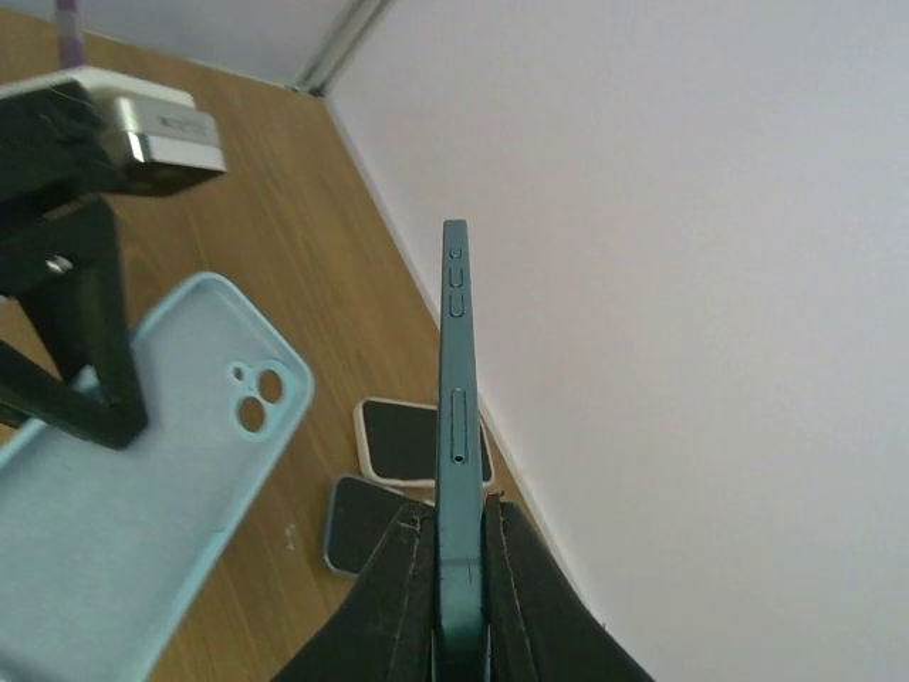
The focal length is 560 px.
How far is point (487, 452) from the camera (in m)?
0.545
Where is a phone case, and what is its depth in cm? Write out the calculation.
Location: (115, 536)
Edges: (24, 426), (224, 546)
Size in pixels = √((224 − 24)² + (546 − 426)²) = 233 px
Actual size ≈ 7.4 cm
Depth = focal length × actual size ÷ size in pixels = 560 × 7.4 ÷ 233 = 17.8 cm
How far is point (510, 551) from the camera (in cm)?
7.2
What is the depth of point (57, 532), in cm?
16.8
